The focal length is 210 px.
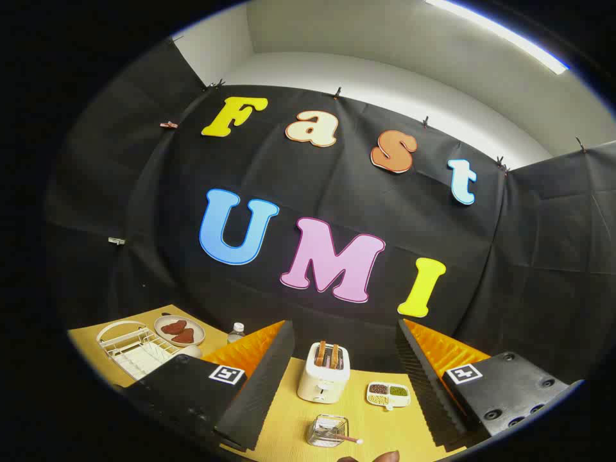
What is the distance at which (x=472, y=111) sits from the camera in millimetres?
821

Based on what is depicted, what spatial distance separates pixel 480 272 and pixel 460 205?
0.394 metres

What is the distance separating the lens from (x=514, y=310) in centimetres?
53.4

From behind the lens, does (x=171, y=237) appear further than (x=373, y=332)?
Yes

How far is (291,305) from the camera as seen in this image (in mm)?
762

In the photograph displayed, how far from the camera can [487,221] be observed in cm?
75.4

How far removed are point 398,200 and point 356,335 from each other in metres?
0.664

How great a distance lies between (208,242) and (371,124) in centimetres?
91.9

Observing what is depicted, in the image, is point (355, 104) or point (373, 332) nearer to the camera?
point (373, 332)

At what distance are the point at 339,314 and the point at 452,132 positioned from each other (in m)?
1.186

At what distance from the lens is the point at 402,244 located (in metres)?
0.769

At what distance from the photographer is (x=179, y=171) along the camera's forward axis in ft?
2.765

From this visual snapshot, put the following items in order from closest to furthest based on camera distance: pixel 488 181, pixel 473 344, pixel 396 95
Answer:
pixel 473 344 → pixel 488 181 → pixel 396 95

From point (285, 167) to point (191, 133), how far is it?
61.3cm

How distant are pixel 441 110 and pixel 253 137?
103.6 centimetres

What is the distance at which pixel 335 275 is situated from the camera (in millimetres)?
766

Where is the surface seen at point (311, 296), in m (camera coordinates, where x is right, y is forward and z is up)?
(0.006, 0.763, -0.281)

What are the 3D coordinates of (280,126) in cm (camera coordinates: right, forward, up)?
(-14.6, 83.8, 53.4)

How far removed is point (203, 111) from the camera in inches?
34.57

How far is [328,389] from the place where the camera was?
1.249 ft

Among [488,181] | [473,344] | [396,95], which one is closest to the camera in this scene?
[473,344]

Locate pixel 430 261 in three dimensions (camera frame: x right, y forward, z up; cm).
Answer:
(50.5, 75.7, -14.5)

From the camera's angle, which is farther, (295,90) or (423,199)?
(295,90)
